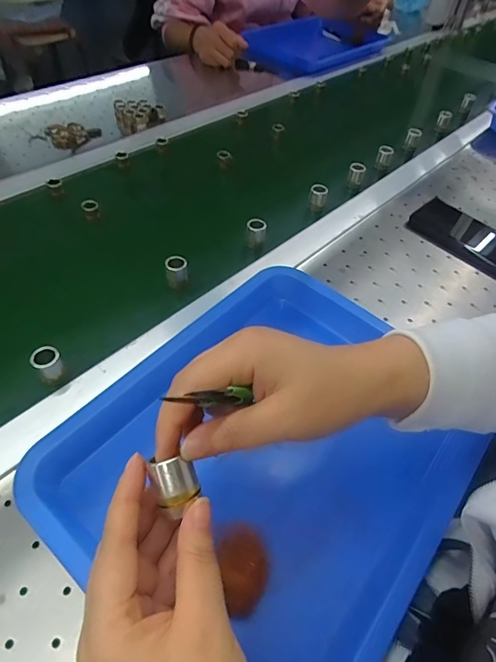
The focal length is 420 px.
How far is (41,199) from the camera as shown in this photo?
0.55 meters

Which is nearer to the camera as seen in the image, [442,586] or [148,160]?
[442,586]

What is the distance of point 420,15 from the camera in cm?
139.3

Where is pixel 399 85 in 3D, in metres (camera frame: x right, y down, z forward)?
(0.357, -0.579, 0.986)

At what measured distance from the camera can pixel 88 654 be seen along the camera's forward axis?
0.17 meters

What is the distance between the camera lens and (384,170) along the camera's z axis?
0.66 metres

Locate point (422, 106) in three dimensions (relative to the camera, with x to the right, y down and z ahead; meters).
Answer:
(0.430, -0.555, 1.034)

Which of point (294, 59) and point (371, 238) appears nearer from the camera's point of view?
point (371, 238)

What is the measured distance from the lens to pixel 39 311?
449mm

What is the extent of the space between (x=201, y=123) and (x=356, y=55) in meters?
0.52

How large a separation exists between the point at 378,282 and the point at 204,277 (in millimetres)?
205

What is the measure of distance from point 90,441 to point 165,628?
17.3 centimetres

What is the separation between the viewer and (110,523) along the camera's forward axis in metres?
0.19

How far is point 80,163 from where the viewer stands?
0.61 meters

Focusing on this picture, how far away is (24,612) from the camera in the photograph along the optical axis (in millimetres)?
269

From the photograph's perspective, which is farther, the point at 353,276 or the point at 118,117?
the point at 118,117

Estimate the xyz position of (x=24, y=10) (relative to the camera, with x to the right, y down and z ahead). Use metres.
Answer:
(-0.938, -1.346, 1.759)

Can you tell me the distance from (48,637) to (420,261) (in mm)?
511

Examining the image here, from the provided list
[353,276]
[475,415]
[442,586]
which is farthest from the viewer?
[353,276]

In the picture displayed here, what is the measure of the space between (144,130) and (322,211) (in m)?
0.34

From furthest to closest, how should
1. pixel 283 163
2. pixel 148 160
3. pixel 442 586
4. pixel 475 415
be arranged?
1. pixel 283 163
2. pixel 148 160
3. pixel 442 586
4. pixel 475 415

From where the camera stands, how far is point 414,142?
0.71 meters

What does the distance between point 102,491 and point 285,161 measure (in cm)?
58.3
